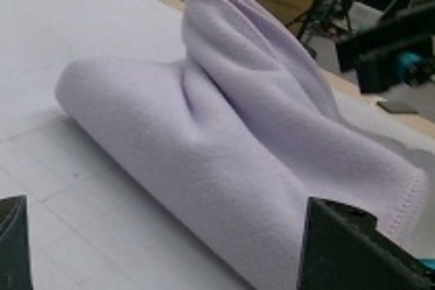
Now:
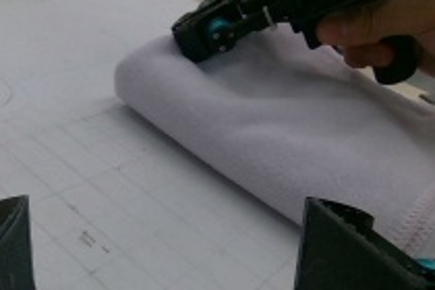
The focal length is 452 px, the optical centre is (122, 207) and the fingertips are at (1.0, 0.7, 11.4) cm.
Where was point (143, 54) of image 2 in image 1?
[93, 59]
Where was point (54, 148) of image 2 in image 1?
out of view
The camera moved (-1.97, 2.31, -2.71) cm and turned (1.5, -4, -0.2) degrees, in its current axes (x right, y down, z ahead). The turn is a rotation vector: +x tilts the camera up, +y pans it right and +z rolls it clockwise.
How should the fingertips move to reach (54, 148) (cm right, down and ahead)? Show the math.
Match in image 1: out of view, so can't triangulate
Depth ≈ 24.6 cm
Right of the camera = (x - centre x) * depth / focal length = (54 - 122) * 24.6 / 452 = -3.7 cm
Down from the camera = (y - centre y) * depth / focal length = (148 - 207) * 24.6 / 452 = -3.2 cm
From the fingertips = (right, down, depth) - fingertips = (-3.7, -3.2, 24.6) - (1.0, 0.7, 11.4) = (-4.7, -3.9, 13.2) cm
If I closed now, would that point be between the fingertips? no
